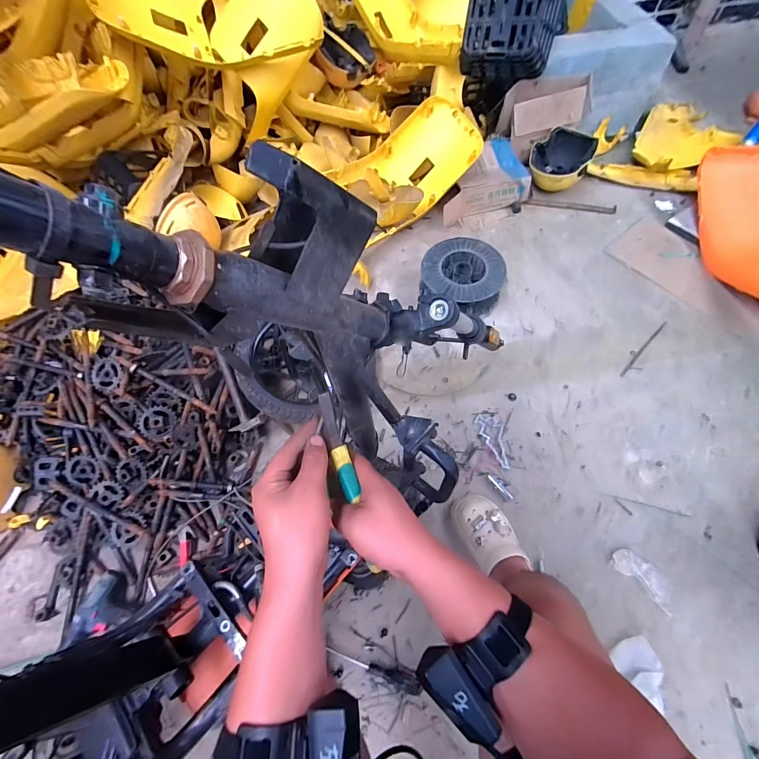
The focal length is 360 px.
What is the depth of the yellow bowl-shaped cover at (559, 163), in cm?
127.7
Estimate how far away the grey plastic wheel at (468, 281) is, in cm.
115.5
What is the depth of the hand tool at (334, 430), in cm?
36.9
